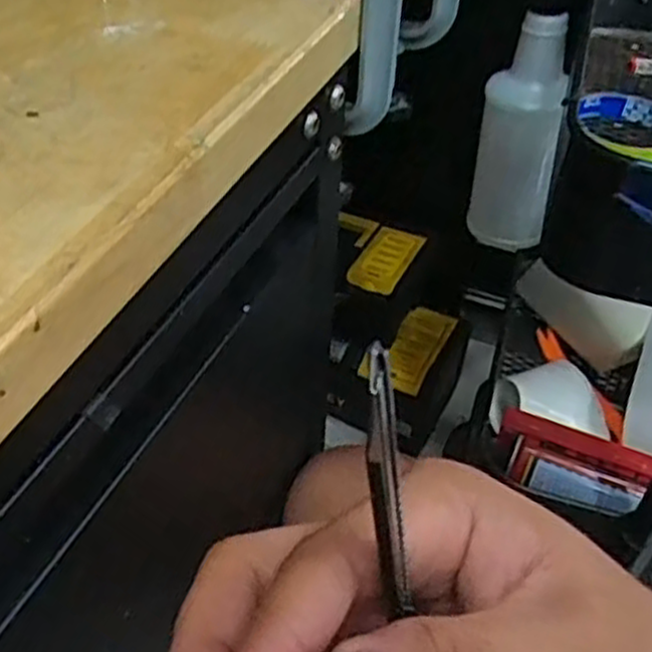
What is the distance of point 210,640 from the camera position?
0.18 metres

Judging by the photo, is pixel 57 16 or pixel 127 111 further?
pixel 57 16

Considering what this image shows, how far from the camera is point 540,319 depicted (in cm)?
85.9

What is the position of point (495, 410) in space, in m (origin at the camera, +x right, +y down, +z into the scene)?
(0.159, 0.080, 0.751)

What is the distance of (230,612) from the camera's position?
18.7 cm

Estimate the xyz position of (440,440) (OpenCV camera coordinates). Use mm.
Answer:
(182, 183, 1266)

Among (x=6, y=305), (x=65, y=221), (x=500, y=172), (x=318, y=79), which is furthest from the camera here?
(x=500, y=172)

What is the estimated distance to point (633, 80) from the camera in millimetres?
708

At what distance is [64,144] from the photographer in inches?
11.11

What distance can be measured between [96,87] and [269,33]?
0.279 feet

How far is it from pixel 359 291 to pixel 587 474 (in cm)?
52.3

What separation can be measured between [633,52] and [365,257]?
21.02 inches

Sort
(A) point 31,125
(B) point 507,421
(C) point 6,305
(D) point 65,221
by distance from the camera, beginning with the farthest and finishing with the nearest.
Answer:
(B) point 507,421
(A) point 31,125
(D) point 65,221
(C) point 6,305

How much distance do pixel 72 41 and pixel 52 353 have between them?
18.0 cm

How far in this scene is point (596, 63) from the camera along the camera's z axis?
0.71 m

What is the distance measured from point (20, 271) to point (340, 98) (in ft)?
0.75

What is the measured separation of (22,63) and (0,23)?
0.05 m

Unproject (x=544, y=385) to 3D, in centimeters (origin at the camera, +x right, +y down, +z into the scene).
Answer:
(20.0, 5.5, 74.0)

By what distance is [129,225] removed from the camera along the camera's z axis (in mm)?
250

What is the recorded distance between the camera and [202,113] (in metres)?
0.30

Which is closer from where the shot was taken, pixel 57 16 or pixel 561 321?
pixel 57 16

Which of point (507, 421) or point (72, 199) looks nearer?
point (72, 199)

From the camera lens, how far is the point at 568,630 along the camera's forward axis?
0.17 m
